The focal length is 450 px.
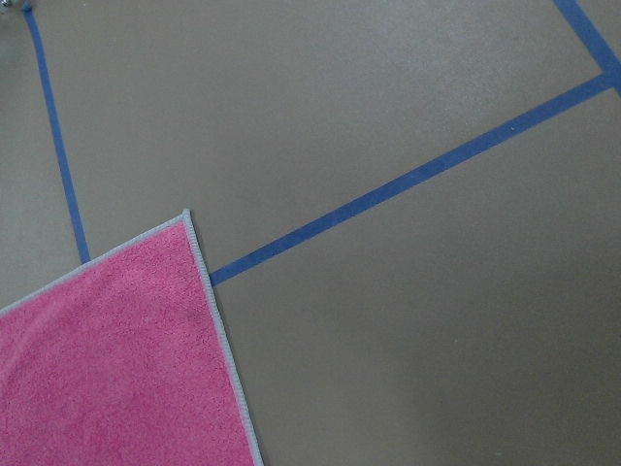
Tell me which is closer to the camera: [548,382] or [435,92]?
[548,382]

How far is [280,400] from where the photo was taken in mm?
295

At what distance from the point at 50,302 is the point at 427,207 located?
12.55 inches

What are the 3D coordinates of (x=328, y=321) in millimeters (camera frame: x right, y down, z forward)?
(12, 59, 294)

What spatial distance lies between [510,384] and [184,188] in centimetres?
26.4

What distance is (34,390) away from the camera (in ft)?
1.21

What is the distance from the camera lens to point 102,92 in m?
0.41

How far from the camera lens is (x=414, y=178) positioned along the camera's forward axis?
0.948 feet

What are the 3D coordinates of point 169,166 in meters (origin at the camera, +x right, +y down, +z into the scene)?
(-0.115, -0.053, 0.364)

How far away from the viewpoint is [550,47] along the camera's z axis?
0.896ft

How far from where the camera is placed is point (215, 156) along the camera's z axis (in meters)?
0.35

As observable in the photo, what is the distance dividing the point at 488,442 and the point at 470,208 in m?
0.13

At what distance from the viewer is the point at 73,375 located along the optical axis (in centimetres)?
35.6

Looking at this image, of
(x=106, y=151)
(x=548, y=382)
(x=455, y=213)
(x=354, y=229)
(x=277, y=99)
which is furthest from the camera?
(x=106, y=151)

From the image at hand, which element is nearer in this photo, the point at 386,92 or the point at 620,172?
the point at 620,172

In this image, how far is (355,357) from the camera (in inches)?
11.15

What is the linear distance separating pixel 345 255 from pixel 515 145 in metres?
0.12

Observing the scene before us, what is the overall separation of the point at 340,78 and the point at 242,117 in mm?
81

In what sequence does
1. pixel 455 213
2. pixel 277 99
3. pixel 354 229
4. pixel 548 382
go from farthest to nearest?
pixel 277 99 → pixel 354 229 → pixel 455 213 → pixel 548 382

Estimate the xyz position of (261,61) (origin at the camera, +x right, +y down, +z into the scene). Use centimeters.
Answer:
(-3.8, -13.2, 34.9)

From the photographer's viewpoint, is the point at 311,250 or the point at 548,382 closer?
the point at 548,382

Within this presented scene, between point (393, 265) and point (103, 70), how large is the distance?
0.32 m

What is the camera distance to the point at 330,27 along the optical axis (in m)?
0.33
